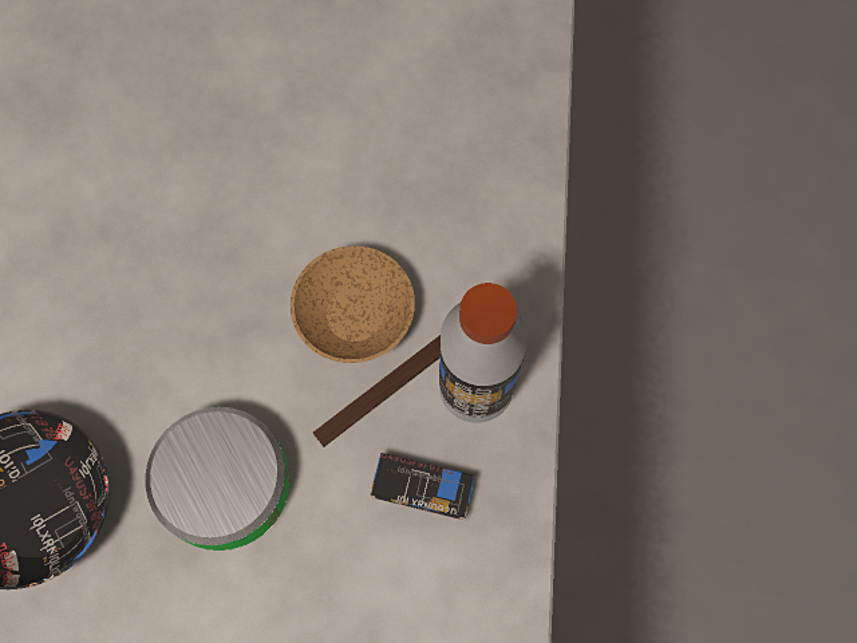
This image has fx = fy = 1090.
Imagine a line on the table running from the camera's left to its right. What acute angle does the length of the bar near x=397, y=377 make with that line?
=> 39°.
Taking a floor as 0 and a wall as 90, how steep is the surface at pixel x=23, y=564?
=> 48°.
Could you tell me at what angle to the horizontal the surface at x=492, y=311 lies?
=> 0°.
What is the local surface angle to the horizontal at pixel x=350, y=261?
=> 51°.
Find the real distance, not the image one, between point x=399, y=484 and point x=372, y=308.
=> 12 cm.
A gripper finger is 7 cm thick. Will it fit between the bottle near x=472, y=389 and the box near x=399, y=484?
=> No.
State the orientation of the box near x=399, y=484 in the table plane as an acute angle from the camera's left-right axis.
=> 14°.
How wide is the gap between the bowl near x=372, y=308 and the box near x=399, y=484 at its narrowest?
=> 6 cm.
